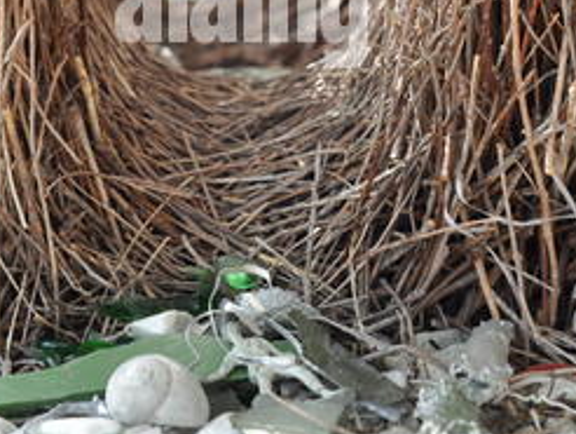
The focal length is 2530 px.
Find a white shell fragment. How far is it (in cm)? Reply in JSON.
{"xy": [155, 395], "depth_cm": 62.3}
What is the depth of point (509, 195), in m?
0.66
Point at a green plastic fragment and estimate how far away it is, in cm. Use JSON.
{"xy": [73, 378], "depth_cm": 64.6}
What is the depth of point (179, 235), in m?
0.70
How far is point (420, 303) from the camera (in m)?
0.67
